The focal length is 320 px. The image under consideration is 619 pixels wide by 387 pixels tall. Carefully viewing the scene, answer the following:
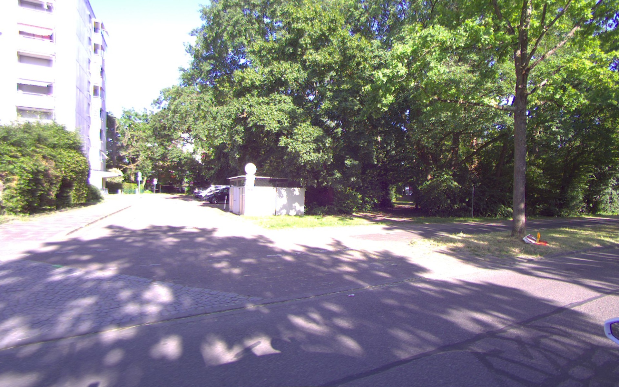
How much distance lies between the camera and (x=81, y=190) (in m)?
18.9

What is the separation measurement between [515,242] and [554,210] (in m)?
18.6

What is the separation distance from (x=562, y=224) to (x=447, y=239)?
927cm

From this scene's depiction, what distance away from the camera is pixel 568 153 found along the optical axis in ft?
75.2

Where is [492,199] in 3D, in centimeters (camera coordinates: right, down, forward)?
(1332, 27, 2341)

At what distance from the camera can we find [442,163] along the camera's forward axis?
24.3 m

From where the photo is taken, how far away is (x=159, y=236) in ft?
29.6

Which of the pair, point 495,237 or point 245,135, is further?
point 245,135

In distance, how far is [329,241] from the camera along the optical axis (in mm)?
9334

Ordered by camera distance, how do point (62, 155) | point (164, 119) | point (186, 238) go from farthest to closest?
point (164, 119)
point (62, 155)
point (186, 238)

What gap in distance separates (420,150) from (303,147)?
1213cm

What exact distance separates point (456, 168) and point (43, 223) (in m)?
23.5

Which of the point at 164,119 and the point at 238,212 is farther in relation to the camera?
the point at 164,119

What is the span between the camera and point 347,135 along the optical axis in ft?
55.2

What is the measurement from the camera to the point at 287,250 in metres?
7.97

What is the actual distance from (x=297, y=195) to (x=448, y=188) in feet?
34.5

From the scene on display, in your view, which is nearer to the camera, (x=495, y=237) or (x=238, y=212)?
(x=495, y=237)

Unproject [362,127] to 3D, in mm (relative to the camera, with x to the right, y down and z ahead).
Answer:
(2606, -3374, 16433)

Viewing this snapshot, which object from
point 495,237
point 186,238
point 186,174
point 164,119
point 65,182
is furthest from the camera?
point 186,174

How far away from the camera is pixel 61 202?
16.3 meters

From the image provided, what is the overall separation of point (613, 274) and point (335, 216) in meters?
11.4

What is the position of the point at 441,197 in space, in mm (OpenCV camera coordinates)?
(8702, 91, 21328)

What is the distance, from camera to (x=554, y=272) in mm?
6692
